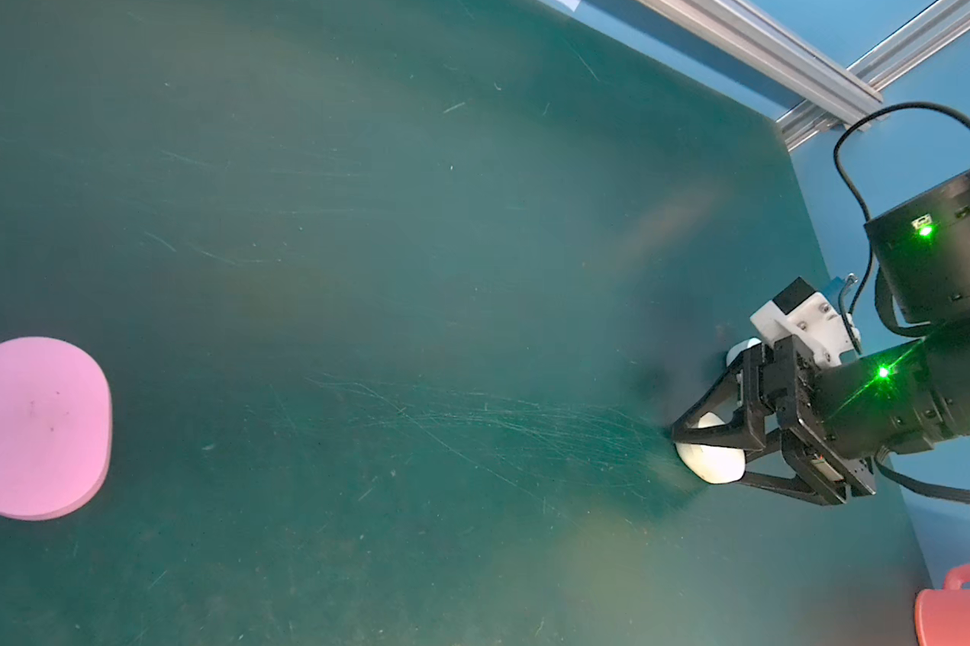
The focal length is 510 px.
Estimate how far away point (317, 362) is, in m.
0.257
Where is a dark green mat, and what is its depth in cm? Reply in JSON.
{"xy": [317, 221], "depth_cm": 27.6}
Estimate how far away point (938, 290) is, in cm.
25.0
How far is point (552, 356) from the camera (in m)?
0.346
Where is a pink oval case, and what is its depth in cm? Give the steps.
Location: (32, 429)
Edges: (33, 337), (33, 520)
Span in the image = 520 - 337 = 183 px
Real span: about 5.9 cm
Depth = focal length * real span / span in the image = 510 * 5.9 / 183 = 16.4 cm
